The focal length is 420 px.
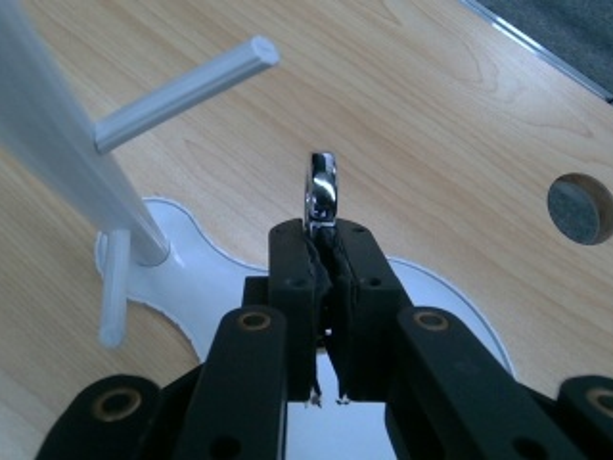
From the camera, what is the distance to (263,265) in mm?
240

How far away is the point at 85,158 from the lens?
4.00 inches

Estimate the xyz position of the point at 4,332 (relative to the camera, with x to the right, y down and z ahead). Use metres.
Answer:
(-0.160, 0.054, 0.210)

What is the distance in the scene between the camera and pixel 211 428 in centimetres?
4.9

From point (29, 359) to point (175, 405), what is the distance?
19.8 cm

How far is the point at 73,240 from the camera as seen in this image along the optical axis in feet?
0.743

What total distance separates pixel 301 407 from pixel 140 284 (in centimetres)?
10.5

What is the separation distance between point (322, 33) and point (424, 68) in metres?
0.074

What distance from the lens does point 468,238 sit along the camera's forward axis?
0.264 m

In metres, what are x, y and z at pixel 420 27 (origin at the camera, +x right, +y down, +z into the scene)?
(0.080, -0.143, 0.299)

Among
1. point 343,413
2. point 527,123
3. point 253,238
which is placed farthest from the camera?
point 527,123

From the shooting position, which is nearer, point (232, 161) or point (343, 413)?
point (343, 413)

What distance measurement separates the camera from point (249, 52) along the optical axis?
8.9 cm

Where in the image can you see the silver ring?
(320, 192)

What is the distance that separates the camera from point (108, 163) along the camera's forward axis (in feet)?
0.373

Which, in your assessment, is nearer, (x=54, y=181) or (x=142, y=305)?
(x=54, y=181)

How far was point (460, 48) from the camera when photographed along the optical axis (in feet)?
0.982

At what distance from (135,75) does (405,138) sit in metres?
0.178
